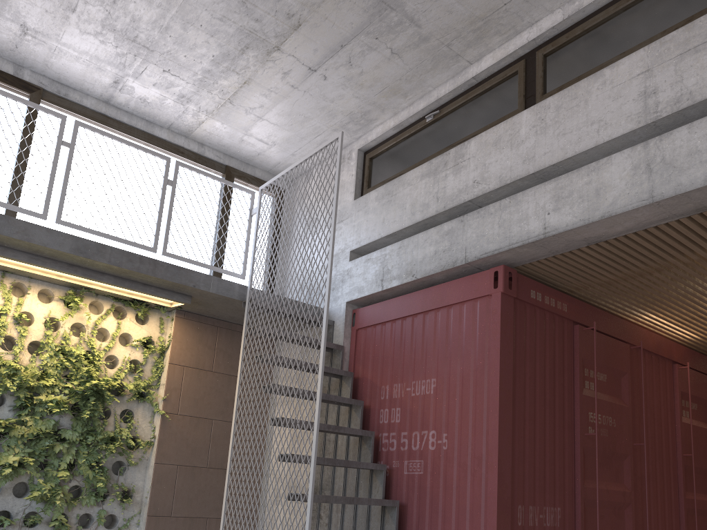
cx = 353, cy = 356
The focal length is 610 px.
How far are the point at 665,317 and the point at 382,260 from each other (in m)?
2.87

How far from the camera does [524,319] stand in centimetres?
492

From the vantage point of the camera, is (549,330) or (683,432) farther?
(683,432)

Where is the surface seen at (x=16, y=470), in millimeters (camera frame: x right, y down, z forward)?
(-2963, 1005, 5330)

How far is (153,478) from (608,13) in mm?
5506

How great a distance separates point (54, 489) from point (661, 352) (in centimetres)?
606

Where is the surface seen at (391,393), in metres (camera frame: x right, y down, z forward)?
(0.35, 0.34, 5.56)

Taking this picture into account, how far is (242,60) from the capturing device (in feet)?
18.1

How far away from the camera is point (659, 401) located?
6.19 m

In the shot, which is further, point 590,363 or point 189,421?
point 189,421

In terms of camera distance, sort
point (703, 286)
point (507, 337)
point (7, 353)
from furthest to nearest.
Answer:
point (7, 353) → point (703, 286) → point (507, 337)

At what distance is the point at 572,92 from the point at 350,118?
2505 millimetres

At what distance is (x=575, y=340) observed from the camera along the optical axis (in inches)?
210

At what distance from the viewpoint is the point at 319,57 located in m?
5.41

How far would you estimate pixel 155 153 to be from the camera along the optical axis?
5.48 m

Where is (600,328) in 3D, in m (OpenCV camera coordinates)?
(2.28, -0.25, 5.59)

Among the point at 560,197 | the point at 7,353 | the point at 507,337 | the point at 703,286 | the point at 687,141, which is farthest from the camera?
the point at 7,353

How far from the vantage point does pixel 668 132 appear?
3.77m

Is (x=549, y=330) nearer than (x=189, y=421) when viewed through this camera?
Yes

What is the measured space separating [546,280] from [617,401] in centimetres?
139

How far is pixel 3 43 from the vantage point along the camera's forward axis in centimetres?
552

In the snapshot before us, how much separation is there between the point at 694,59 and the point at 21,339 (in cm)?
566

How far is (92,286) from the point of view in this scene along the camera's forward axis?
5637mm
